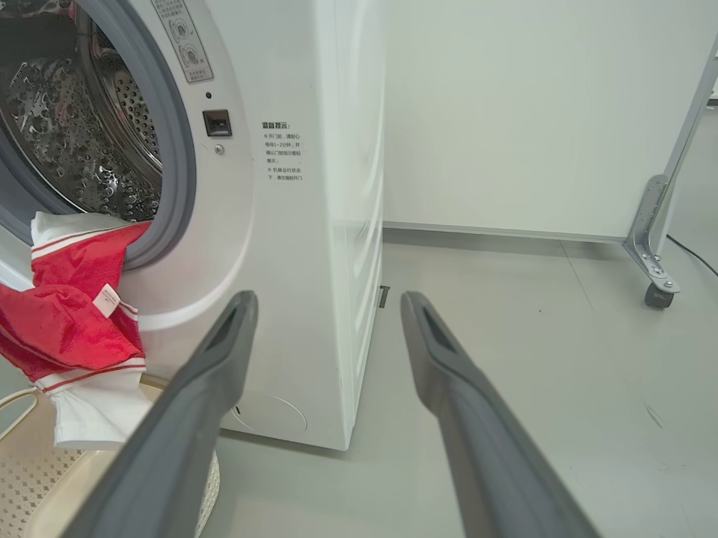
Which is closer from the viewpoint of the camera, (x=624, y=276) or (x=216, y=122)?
(x=216, y=122)

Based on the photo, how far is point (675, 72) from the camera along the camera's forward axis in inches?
28.14

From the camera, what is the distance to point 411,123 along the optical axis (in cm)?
81.3

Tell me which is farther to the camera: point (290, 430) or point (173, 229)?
point (290, 430)

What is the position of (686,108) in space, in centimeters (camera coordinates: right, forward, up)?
(59.2, 74.0, 29.0)

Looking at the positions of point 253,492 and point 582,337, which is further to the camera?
point 582,337

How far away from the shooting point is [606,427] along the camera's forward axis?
0.535 meters

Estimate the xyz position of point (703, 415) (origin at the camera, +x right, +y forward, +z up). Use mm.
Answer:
(491, 552, -211)

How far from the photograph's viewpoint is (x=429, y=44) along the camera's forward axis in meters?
0.742

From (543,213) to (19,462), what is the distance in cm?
100.8

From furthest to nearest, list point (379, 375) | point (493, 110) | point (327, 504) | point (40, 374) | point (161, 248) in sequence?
point (493, 110) → point (379, 375) → point (327, 504) → point (161, 248) → point (40, 374)

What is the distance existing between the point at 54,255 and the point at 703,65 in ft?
3.388

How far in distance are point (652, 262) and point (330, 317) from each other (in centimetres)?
77.4

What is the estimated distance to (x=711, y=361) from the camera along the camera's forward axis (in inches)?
25.25

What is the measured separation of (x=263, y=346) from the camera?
1.224 feet

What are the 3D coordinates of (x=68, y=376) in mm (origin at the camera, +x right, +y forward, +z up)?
(-255, 286, -94)

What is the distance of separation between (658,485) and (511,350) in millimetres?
259

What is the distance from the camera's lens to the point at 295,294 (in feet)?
1.084

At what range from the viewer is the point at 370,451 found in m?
0.490

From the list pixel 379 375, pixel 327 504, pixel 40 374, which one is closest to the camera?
pixel 40 374

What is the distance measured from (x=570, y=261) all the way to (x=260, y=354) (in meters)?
0.793

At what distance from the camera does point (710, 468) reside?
1.580 feet

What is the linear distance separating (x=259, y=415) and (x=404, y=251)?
2.019 feet
